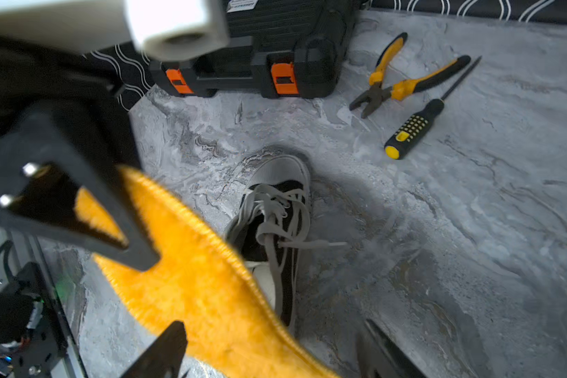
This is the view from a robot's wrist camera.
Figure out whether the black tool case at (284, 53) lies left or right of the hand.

Right

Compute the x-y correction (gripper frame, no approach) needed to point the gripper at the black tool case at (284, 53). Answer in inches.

Right 0.5 inches, up 4.6 inches

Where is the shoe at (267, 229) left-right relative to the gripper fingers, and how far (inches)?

Left 0.2 inches

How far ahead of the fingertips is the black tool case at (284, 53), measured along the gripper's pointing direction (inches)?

13.0 inches

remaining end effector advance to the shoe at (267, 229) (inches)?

4.1 inches

